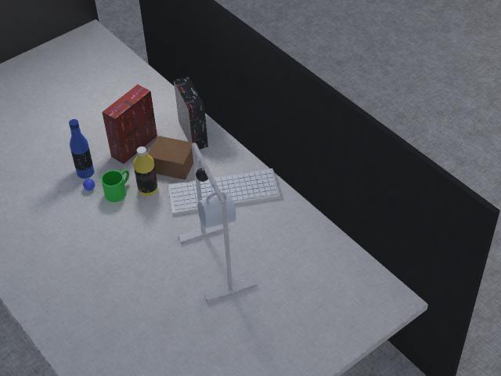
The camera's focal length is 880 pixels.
1. between the mug at (214, 211) and the spot at (258, 185) which is further from camera
spot at (258, 185)
2. What's the length of the vector from the box at (130, 123) to the bottle at (145, 173)? I need it in feet. Leave out the unit.
0.7
3. Checking: how far is the spot at (113, 193) from the spot at (258, 185)? I need it in feet. Leave out the unit.
1.6
4. From where this photo was taken, how far away is the spot at (181, 146)? I need it in feet. Leave out the unit.
9.7
5. How far away does the spot at (437, 276) sit from the point where this was shot? I need it in feet. Leave out the unit.
9.5
